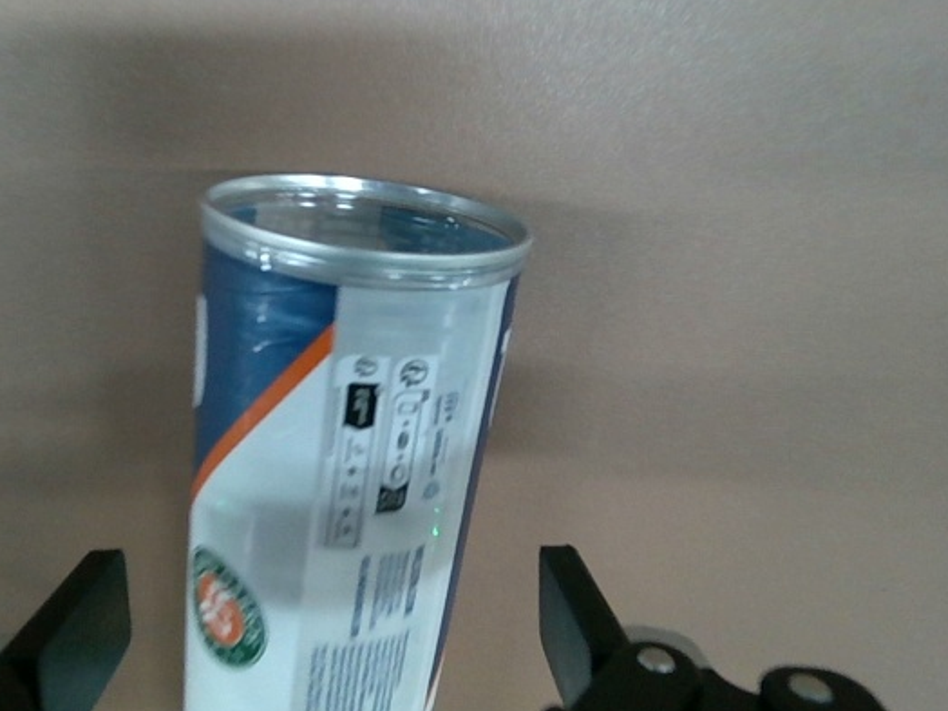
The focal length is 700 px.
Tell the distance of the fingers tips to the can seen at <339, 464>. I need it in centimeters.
3.3 cm.
